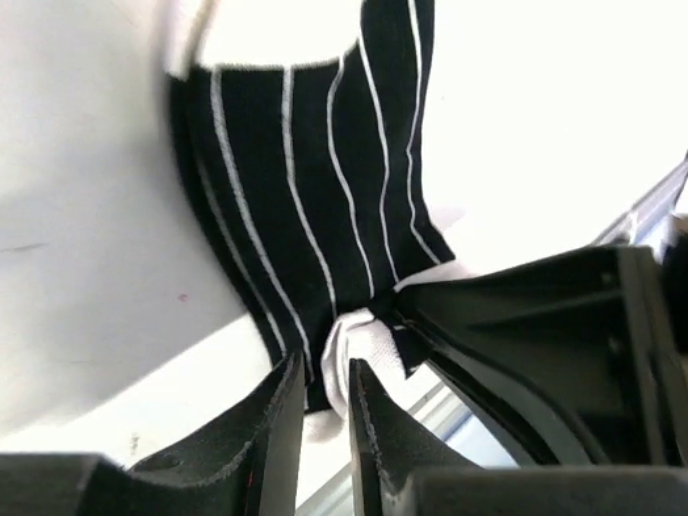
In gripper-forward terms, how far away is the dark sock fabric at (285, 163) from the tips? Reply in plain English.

Moving straight along its axis, the tool tip reaches the level of the dark sock fabric at (285, 163) after 1.4in.

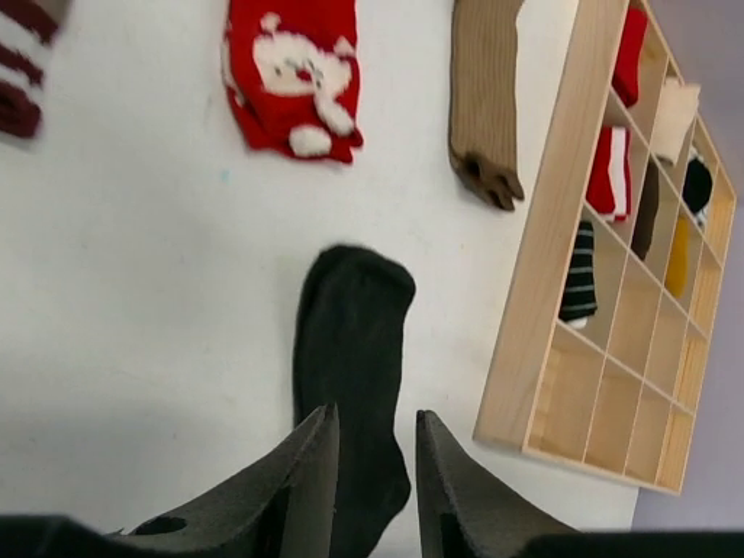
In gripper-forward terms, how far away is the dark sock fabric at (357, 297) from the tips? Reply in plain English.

Moving straight along its axis, the tool tip reaches the level of the dark sock fabric at (357, 297) after 7.0in.

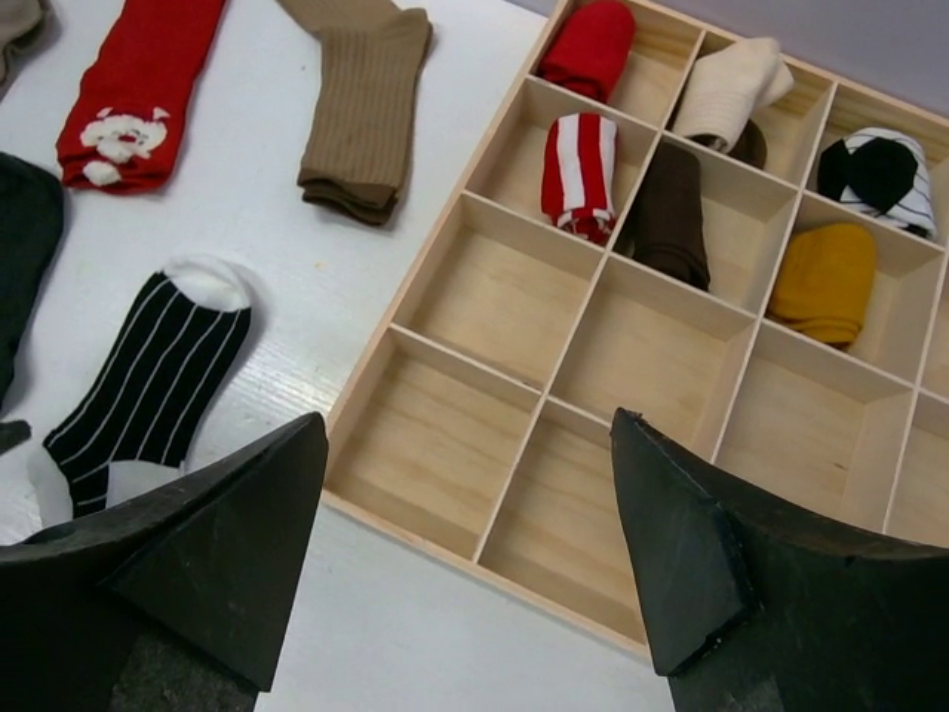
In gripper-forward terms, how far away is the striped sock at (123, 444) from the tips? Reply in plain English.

Moving straight along its axis, the tool tip reaches the level of the striped sock at (123, 444) after 4.5in.

